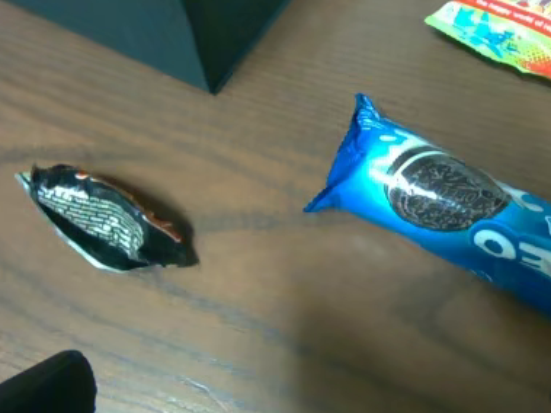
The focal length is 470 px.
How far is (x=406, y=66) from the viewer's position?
10.07 inches

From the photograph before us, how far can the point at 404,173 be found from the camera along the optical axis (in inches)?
7.00

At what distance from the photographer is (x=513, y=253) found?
16.7 centimetres

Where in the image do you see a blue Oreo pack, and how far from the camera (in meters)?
(529, 240), 0.163 meters

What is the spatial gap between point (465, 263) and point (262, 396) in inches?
3.90

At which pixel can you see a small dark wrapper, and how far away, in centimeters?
[106,218], 20.4 centimeters

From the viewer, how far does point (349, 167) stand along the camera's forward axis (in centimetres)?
19.1

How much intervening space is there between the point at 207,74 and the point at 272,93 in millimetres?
35

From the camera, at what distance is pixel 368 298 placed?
0.204 m

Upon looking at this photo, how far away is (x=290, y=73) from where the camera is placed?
260 millimetres

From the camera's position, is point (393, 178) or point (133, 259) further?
point (133, 259)

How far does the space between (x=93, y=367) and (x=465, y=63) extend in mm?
238

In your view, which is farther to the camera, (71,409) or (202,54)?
(202,54)

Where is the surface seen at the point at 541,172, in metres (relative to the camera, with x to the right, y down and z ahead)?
(0.132, -0.017, 0.222)

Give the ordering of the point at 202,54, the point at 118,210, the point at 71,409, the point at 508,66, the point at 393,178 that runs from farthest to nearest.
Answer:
the point at 508,66, the point at 202,54, the point at 118,210, the point at 393,178, the point at 71,409

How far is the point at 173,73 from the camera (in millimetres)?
259

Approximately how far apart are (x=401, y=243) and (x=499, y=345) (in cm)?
6.0

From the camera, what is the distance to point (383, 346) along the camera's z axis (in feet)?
0.638

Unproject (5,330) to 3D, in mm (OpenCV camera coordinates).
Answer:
(-116, 54, 213)
